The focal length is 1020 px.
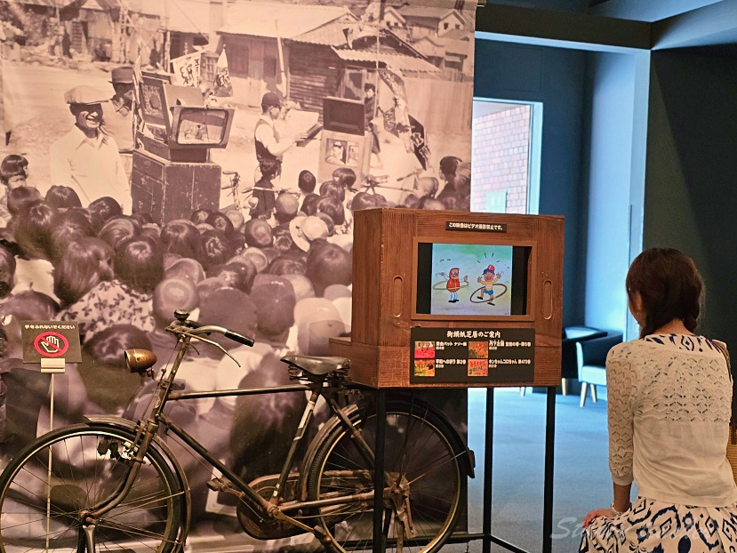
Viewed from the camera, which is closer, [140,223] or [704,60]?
[140,223]

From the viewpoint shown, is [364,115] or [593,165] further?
[593,165]

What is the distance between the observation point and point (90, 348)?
4.27m

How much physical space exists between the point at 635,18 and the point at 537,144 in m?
2.40

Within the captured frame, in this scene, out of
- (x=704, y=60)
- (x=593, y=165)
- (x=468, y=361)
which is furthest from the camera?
(x=593, y=165)

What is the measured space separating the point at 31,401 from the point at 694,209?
21.6 ft

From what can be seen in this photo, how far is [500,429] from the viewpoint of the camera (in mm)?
8659

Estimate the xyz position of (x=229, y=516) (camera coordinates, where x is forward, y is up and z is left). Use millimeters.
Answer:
(4472, -1058, 610)

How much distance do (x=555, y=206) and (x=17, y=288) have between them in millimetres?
8072

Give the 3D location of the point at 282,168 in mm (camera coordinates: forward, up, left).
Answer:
(4497, 476, 380)

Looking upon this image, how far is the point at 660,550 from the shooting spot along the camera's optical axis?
101 inches

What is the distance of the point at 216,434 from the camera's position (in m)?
4.46

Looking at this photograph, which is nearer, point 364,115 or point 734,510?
point 734,510

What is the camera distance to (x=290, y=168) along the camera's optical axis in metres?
4.51

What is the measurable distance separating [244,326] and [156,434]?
2.09 ft

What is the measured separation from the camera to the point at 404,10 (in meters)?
4.65

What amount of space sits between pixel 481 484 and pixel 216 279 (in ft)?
8.66

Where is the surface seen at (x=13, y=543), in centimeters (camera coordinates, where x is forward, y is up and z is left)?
(417, -110, 145)

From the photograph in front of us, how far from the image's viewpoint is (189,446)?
14.4ft

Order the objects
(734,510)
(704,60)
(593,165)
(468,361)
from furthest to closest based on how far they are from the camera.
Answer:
(593,165) > (704,60) > (468,361) > (734,510)

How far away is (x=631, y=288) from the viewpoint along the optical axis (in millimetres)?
2761

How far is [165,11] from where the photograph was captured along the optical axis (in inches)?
170

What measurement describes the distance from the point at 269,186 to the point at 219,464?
124 cm
